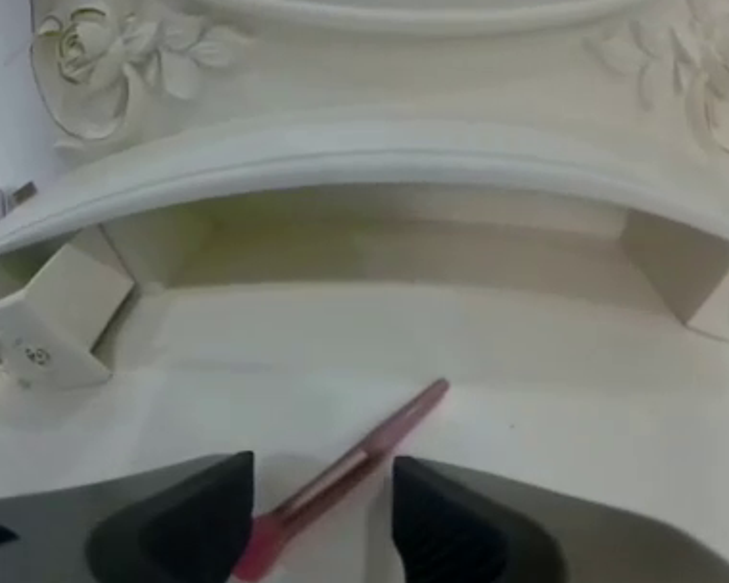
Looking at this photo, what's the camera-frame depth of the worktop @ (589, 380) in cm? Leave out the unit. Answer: 13.2
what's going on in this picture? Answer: a gripper with dark fingertips is over a slim pinkish-red object lying on a cream surface, in front of ornate cream furniture with carved flowers.
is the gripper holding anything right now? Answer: it doesn't look like it, the fingers are open
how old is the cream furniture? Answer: can't tell from the photo
